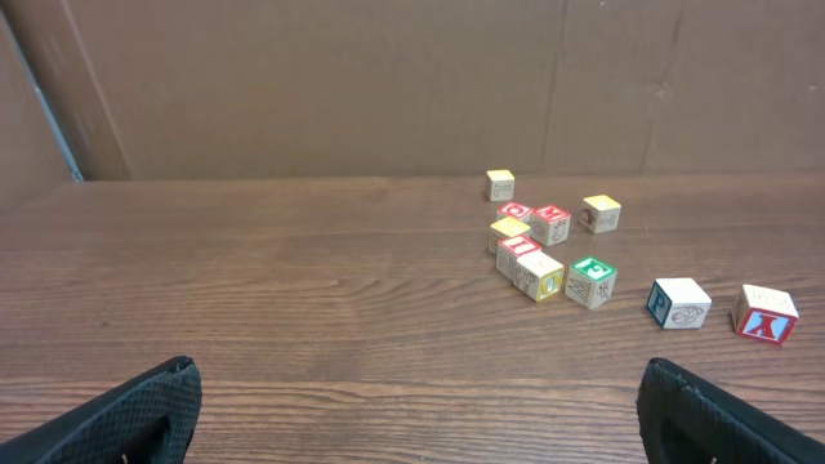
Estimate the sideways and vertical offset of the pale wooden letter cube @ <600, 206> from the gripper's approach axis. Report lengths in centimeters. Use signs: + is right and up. 20.3, -10.3
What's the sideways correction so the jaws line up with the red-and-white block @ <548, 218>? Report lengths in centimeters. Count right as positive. 14.0
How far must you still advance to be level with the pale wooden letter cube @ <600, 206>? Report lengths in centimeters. 35.2
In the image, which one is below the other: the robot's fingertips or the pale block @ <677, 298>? the robot's fingertips
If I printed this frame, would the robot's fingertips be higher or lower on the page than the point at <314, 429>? higher
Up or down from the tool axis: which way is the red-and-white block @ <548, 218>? down
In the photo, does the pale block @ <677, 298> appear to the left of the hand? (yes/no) no
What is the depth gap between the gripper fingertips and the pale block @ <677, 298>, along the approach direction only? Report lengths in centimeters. 19.7
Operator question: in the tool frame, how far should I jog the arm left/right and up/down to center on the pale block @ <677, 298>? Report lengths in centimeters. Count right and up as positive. 20.5, -11.5
